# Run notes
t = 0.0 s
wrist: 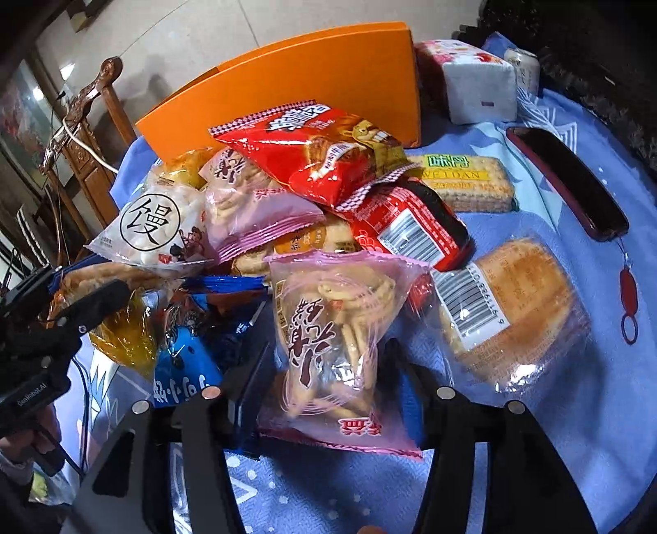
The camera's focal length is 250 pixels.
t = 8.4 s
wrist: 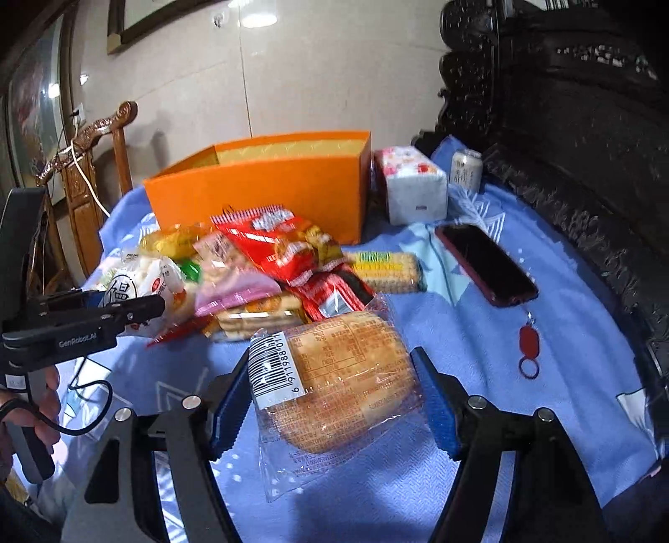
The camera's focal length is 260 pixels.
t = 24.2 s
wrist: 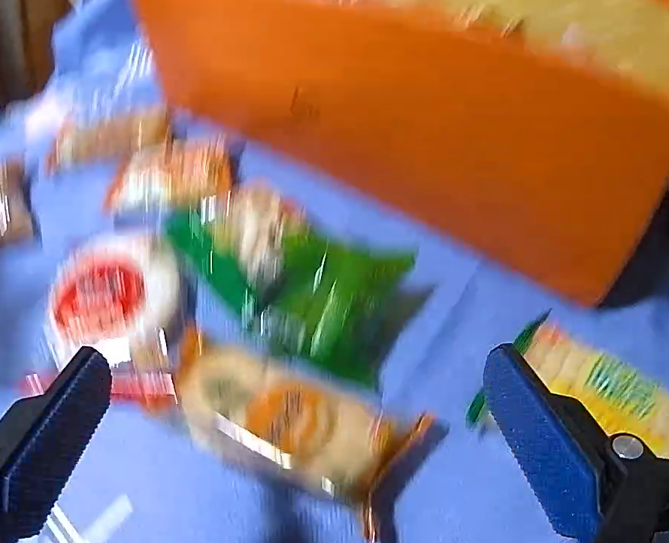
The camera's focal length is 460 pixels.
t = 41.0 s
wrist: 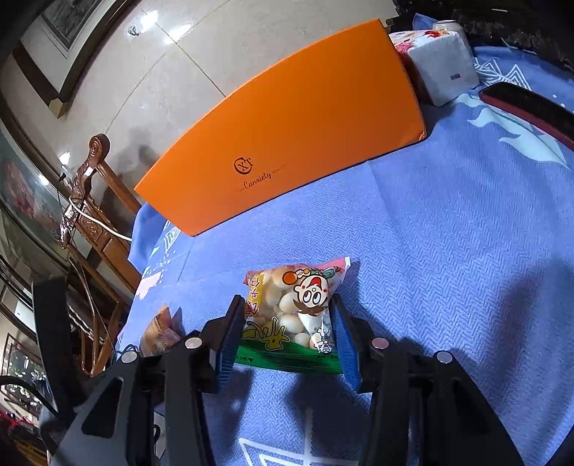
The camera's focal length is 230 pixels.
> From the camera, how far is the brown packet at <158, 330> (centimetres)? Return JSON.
{"estimate_cm": 17.0}
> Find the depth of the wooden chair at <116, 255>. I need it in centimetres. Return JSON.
{"estimate_cm": 59.8}
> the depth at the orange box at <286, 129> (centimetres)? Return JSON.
{"estimate_cm": 18.0}
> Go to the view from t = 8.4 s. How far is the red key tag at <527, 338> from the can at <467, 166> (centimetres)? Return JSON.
{"estimate_cm": 35.2}
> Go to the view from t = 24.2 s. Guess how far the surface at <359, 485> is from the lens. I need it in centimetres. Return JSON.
{"estimate_cm": 14.9}
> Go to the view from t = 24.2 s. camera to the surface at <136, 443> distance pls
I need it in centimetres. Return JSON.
{"estimate_cm": 17.7}
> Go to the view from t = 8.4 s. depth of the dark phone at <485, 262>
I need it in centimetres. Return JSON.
{"estimate_cm": 27.6}
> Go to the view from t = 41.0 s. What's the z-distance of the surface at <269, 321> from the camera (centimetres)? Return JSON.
{"estimate_cm": 10.9}
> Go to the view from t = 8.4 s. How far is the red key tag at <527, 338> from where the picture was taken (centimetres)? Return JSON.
{"estimate_cm": 19.5}
